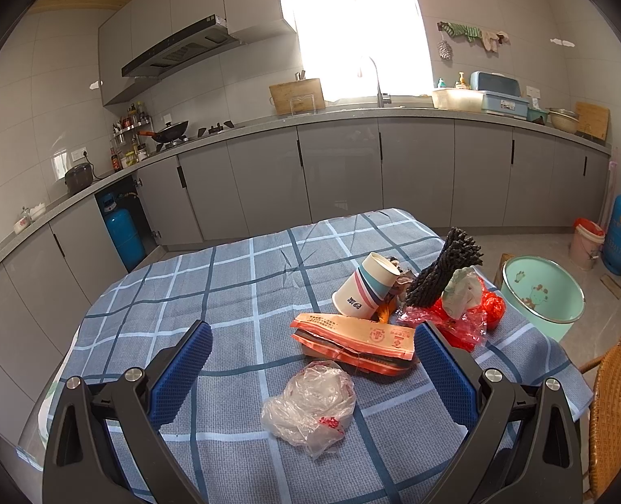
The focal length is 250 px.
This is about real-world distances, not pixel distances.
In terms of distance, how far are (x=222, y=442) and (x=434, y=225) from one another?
4.860ft

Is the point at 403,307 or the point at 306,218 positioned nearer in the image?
the point at 403,307

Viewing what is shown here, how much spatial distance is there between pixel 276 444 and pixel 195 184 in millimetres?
1571

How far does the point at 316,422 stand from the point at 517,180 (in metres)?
1.65

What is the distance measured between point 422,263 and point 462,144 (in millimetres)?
1041

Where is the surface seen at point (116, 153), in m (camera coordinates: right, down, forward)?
(-1.753, -0.893, 1.608)

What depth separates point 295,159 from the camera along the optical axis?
129.3 centimetres

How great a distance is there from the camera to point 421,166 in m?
1.19

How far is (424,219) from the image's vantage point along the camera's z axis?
135.8 cm

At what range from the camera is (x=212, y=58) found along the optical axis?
143.2 centimetres

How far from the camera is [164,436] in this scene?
21.7 centimetres

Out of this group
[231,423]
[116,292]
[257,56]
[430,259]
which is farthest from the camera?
[257,56]

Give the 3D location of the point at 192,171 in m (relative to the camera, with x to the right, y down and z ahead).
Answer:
(-0.752, -0.515, 1.410)

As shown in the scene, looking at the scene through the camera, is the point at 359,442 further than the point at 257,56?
No

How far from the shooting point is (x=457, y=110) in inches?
39.17

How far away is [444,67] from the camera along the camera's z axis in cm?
123.4

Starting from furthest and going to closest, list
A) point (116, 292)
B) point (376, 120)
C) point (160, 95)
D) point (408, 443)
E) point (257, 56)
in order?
point (160, 95)
point (257, 56)
point (376, 120)
point (116, 292)
point (408, 443)

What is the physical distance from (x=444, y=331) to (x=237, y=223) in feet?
4.86

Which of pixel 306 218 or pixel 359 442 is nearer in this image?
pixel 359 442

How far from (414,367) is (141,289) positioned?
612mm

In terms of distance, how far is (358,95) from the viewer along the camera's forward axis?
4.884 feet

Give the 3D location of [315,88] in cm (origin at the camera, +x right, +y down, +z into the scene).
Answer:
(3.3, -108.9, 141.0)

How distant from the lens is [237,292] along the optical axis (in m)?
0.47
